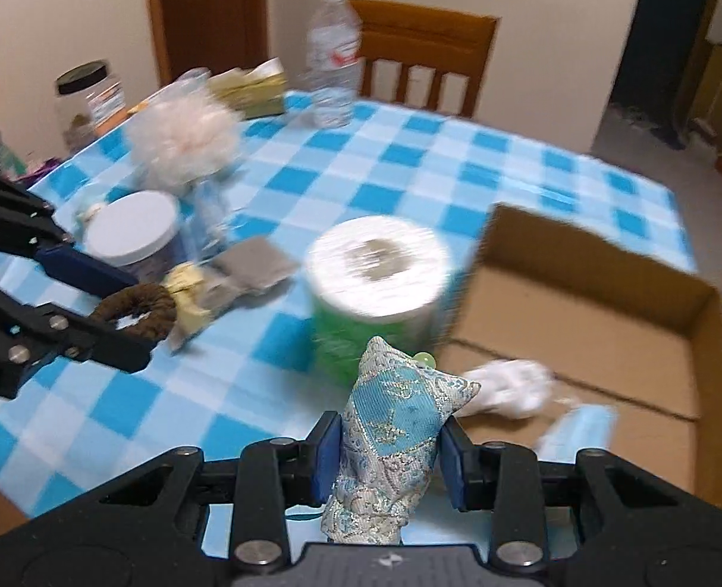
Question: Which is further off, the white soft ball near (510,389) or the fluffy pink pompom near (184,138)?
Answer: fluffy pink pompom

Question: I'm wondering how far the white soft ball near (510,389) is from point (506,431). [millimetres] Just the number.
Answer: 35

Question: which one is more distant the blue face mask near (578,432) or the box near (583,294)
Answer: box

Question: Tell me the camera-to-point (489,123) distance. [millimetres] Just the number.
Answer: 2096

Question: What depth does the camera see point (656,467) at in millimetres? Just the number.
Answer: 281

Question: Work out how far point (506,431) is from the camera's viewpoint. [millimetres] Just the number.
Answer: 312

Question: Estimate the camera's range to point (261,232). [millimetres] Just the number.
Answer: 477

